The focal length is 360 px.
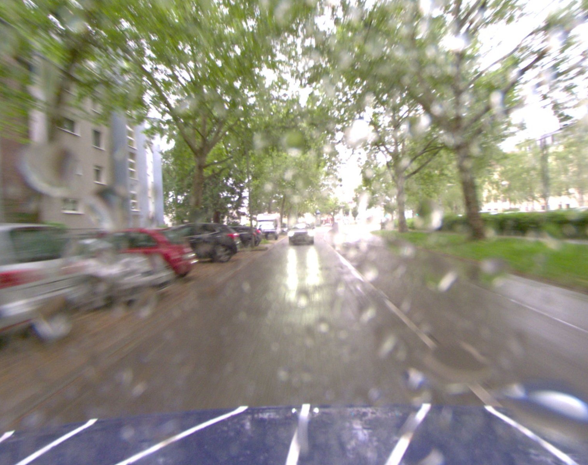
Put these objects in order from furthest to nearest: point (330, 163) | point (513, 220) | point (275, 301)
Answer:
point (330, 163) → point (513, 220) → point (275, 301)

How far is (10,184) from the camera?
71.1 ft

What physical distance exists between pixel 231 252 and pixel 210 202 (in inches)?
1459

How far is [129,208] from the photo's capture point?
3034cm

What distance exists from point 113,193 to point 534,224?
3075 cm

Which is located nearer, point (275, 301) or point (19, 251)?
point (19, 251)

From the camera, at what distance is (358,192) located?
6940 cm

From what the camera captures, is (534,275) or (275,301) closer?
(275,301)

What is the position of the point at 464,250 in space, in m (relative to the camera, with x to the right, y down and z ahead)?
(7.98, 0.85, 16.28)

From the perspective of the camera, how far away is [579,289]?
765cm

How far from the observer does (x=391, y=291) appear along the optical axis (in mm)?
8484

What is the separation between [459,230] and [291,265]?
23.9 meters

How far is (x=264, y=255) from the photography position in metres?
18.7

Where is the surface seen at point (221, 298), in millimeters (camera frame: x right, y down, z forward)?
(-1640, 1517, 8267)

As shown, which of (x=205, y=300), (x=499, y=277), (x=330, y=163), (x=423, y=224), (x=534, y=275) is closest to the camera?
(x=205, y=300)

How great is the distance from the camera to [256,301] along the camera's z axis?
7.82 metres

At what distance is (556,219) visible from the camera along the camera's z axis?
1947 cm

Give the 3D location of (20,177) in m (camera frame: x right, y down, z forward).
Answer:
(-16.06, -3.26, 21.62)

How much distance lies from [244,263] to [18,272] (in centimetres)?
1030

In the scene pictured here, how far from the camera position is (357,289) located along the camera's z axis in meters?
8.79

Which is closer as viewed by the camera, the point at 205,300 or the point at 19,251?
the point at 19,251

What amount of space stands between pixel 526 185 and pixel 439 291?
47298mm

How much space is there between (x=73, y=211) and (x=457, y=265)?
2512 centimetres
